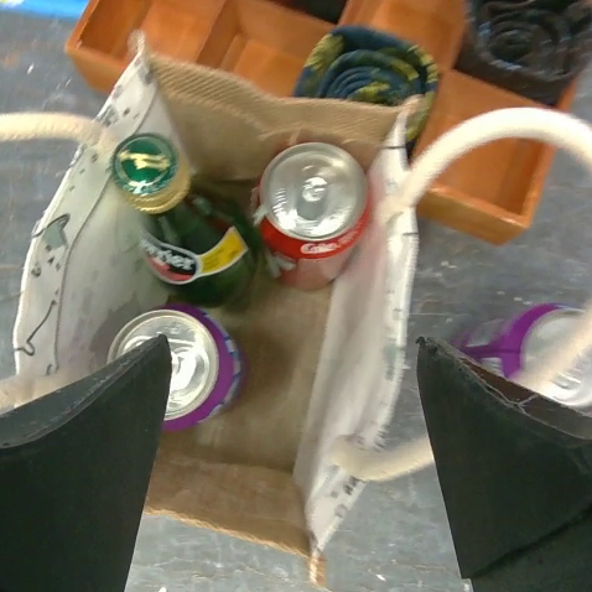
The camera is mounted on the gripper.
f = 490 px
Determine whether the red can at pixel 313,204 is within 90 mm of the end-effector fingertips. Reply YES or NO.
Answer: NO
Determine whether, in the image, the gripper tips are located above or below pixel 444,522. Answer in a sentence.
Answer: The gripper tips appear above pixel 444,522 in the image.
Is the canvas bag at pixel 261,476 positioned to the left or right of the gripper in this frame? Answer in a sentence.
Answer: For the canvas bag at pixel 261,476, it's left.
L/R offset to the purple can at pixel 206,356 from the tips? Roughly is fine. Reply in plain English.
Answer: 43 mm to the left to line up with the purple can at pixel 206,356.
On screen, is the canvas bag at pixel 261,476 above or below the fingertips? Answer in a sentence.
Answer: The canvas bag at pixel 261,476 appears below the fingertips in the 2D image.
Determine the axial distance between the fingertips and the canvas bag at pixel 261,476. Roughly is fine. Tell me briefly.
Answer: Close to 20 mm.
